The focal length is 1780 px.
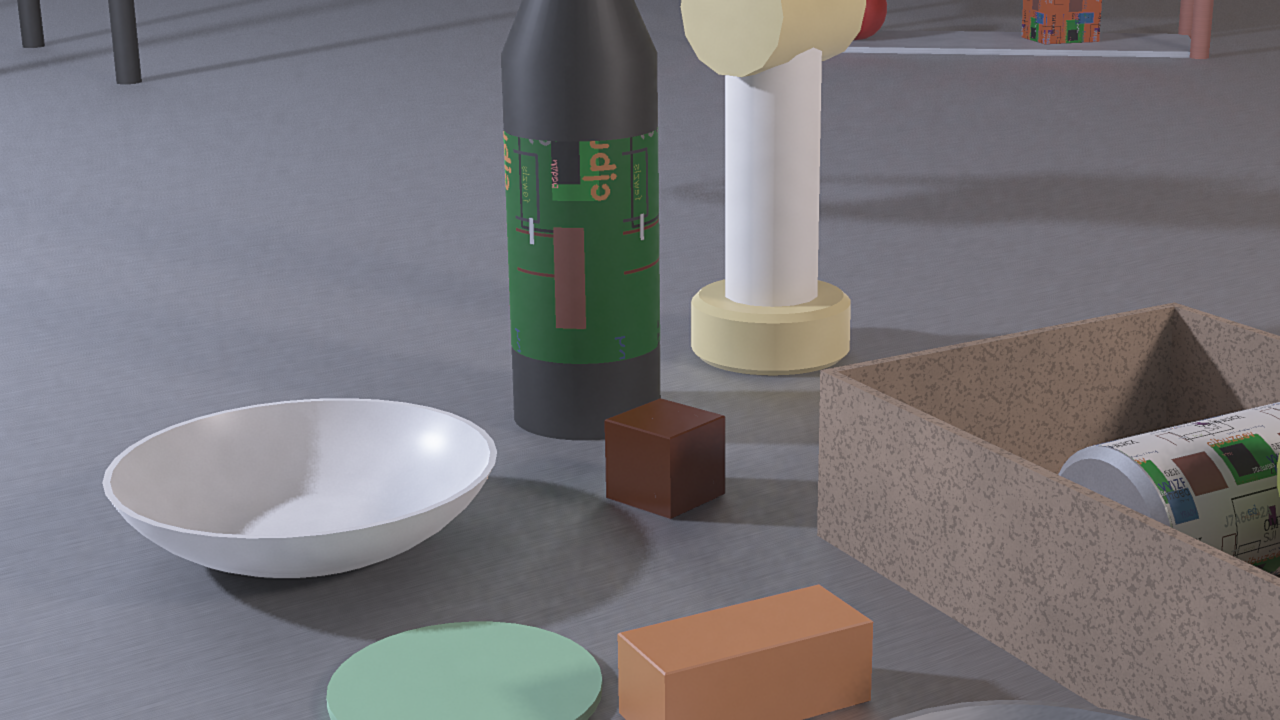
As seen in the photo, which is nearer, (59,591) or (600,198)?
(59,591)

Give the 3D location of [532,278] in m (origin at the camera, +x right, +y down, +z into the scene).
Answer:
(-0.052, -0.040, 0.868)

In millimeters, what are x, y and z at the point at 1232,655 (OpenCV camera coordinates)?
(187, 93, 561)

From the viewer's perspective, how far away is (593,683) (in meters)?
0.635

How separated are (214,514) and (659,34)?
165.8cm

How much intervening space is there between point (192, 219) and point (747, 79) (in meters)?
0.572

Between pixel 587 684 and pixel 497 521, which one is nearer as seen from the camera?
pixel 587 684

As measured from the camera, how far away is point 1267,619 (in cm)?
54.6

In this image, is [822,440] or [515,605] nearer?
[515,605]

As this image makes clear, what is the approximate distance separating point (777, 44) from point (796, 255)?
122mm

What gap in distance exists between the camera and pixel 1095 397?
2.692ft

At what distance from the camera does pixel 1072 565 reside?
622mm

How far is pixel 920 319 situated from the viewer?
3.537ft

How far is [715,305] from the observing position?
3.236 feet

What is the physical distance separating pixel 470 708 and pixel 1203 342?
39.6 cm

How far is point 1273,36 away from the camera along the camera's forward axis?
2.256 m

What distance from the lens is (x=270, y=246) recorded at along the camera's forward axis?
50.15 inches

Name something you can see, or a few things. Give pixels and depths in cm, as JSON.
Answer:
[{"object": "bowl", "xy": [301, 484], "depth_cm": 81.5}]
